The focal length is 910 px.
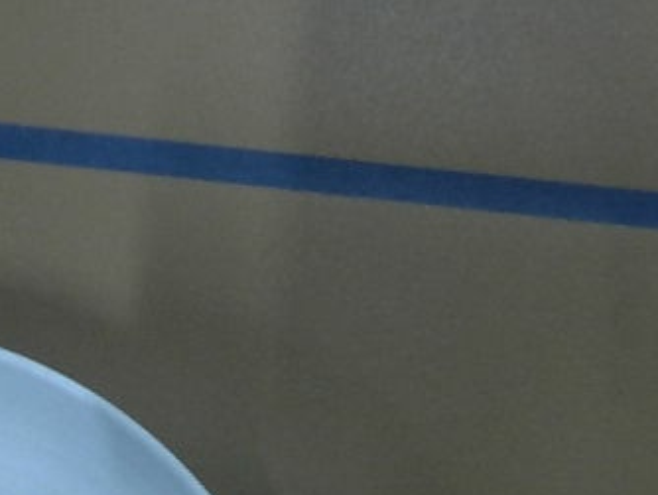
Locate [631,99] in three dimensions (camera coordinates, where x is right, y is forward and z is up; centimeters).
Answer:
(8.1, 24.5, 4.0)

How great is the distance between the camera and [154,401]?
0.241 m

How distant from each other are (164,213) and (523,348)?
10.2 cm

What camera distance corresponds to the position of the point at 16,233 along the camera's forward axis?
24.8cm

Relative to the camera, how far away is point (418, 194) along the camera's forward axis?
0.801 ft

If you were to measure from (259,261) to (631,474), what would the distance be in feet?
0.370

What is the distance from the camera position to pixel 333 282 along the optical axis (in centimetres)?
24.2

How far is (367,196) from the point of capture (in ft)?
0.803

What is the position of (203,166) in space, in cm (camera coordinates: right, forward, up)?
(-3.4, 24.8, 2.2)

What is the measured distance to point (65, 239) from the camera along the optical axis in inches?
9.72

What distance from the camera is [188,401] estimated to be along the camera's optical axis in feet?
0.788

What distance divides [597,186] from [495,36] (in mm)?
49

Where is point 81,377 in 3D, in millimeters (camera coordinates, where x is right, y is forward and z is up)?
(-65, 243, -35)

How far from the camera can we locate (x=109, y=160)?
9.81 inches

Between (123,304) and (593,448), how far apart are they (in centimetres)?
13.0

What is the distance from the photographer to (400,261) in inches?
9.53

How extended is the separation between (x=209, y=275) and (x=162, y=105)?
0.157ft

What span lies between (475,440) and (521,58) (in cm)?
10.3
